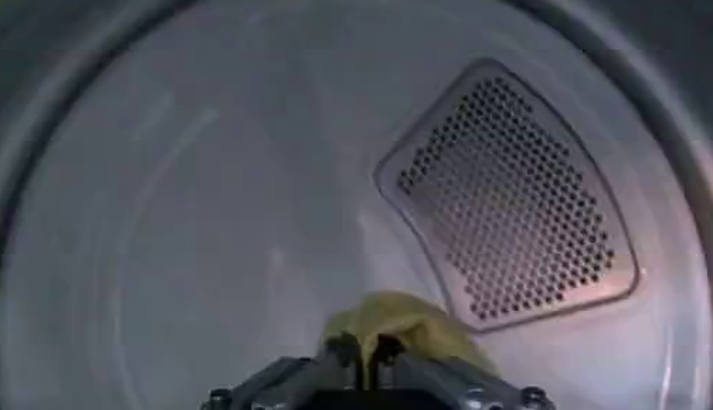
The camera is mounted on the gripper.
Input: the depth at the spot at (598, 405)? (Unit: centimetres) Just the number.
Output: 38.6
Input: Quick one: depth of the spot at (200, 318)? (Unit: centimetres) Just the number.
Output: 40.5
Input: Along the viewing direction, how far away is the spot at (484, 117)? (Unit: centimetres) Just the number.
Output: 41.5
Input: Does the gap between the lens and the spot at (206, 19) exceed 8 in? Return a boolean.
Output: True
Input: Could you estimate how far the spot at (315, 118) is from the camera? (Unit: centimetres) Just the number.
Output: 42.0
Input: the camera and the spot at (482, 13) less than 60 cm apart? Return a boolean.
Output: True
